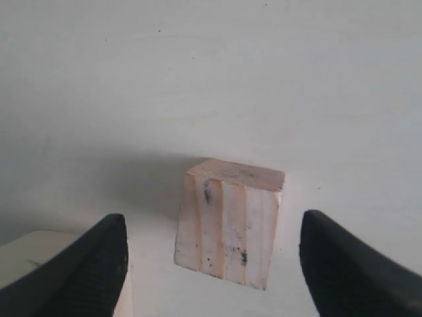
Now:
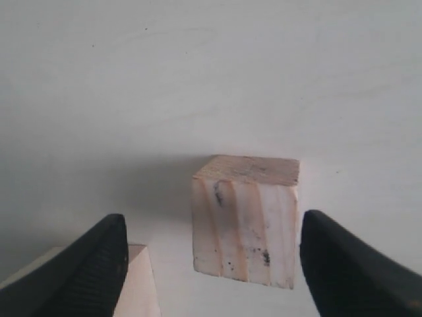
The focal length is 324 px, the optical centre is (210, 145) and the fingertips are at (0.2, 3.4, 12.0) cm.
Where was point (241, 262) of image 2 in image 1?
[219, 259]
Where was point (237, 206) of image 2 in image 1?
[223, 205]
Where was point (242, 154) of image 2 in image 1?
[233, 161]
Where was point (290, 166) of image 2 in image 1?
[276, 176]
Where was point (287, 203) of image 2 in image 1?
[270, 207]
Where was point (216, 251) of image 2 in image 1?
[197, 246]
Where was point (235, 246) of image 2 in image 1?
[216, 243]
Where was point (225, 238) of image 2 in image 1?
[207, 235]
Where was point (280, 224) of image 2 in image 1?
[261, 226]
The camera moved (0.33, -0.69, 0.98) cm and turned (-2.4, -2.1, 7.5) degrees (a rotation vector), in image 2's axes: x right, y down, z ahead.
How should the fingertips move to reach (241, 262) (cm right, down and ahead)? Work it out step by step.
Same point in image 1: (219, 259)
Lens distortion: small
Without the rotation = (219, 259) rotated by (2.4, 2.1, -7.5) degrees = (244, 241)
Parallax in y = 241 - 262 = -21 px
Pixels from centre = 241 - 145 = 96 px
Depth = (focal length * move down - pixels from centre * move ahead) / parallax = (324 * (-0.69) - 96 * 0.98) / (-21) = (-223.56 - 94.08) / (-21) = -317.64 / (-21) = 15.1 cm
Right of the camera = (x - centre x) * depth / focal length = (241 - 210) * 15.1 / 324 = 1.4 cm
Down from the camera = (y - centre y) * depth / focal length = (262 - 145) * 15.1 / 324 = 5.5 cm
Offset = (right, down, depth) - fingertips = (1.4, 5.5, 15.1) - (0.2, 3.4, 12.0) = (1.2, 2.1, 3.1) cm
Is that point where the fingertips would close? no
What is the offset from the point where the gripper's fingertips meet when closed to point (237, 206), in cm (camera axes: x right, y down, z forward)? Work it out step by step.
Same point in image 1: (223, 205)
Lens distortion: small
Without the rotation = (223, 205) rotated by (2.4, 2.1, -7.5) degrees = (242, 188)
Parallax in y = 188 - 206 = -18 px
Pixels from centre = 188 - 145 = 43 px
Depth = (focal length * move down - pixels from centre * move ahead) / parallax = (324 * (-0.69) - 43 * 0.98) / (-18) = (-223.56 - 42.14) / (-18) = -265.7 / (-18) = 14.8 cm
Right of the camera = (x - centre x) * depth / focal length = (237 - 210) * 14.8 / 324 = 1.2 cm
Down from the camera = (y - centre y) * depth / focal length = (206 - 145) * 14.8 / 324 = 2.8 cm
Offset = (right, down, depth) - fingertips = (1.2, 2.8, 14.8) - (0.2, 3.4, 12.0) = (1.0, -0.6, 2.8) cm
Is that point where the fingertips would close? no
